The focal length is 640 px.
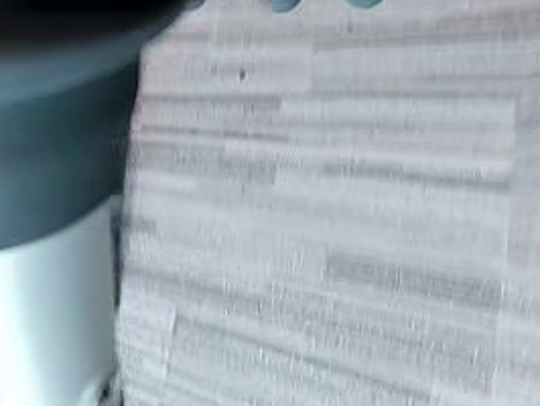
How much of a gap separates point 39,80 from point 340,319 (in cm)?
69.8

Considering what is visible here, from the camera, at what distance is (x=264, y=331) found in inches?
31.12

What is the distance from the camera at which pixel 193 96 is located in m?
0.868

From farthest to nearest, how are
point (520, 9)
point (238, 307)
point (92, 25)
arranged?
1. point (238, 307)
2. point (520, 9)
3. point (92, 25)

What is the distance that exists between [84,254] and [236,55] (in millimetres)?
772

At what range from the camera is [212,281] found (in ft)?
2.755

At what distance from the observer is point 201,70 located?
862 mm

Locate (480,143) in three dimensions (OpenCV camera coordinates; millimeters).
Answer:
(208, -61, 645)

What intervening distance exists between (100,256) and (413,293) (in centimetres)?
62.9

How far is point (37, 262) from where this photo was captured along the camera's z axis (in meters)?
0.079

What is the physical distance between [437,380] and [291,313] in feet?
0.585

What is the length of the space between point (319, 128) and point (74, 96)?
0.698m

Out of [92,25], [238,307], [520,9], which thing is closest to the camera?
[92,25]

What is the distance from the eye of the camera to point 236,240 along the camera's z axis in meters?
0.818

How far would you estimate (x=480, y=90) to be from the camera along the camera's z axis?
0.644 meters

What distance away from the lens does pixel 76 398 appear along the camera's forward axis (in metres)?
0.100

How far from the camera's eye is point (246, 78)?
0.817 metres

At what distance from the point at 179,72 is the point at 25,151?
849 millimetres

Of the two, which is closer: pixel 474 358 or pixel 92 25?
pixel 92 25

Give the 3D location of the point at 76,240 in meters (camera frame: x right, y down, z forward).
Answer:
(-0.024, 0.005, 0.080)

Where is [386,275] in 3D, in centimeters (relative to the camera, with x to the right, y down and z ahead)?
(12.4, 7.5, 70.3)

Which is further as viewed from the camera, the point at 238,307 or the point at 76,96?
the point at 238,307
